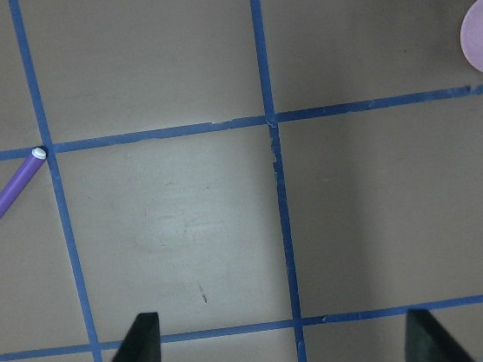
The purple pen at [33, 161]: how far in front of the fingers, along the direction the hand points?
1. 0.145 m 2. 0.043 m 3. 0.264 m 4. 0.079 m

3

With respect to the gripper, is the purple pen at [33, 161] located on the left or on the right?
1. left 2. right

1

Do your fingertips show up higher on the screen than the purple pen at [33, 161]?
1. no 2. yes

1

